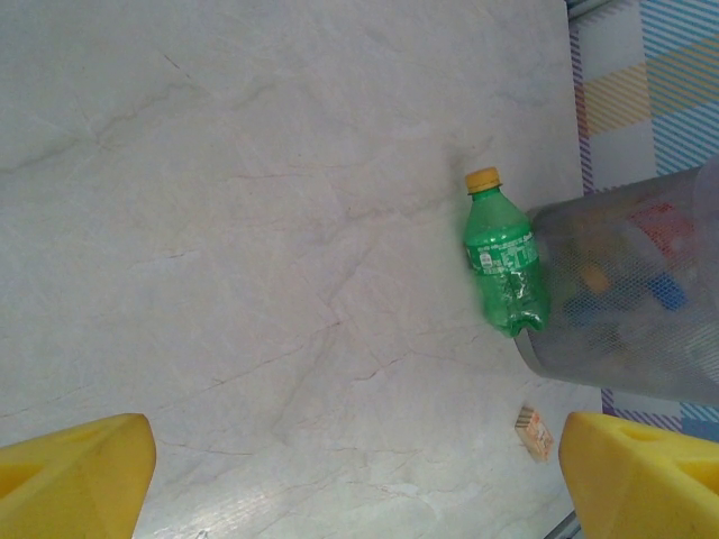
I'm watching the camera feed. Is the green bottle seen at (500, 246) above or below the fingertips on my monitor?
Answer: above
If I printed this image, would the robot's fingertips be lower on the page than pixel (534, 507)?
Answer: no
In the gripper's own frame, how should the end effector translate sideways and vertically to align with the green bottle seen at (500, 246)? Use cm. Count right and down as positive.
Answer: 13.2, 8.1
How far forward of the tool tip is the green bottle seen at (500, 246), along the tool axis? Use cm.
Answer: 29.7
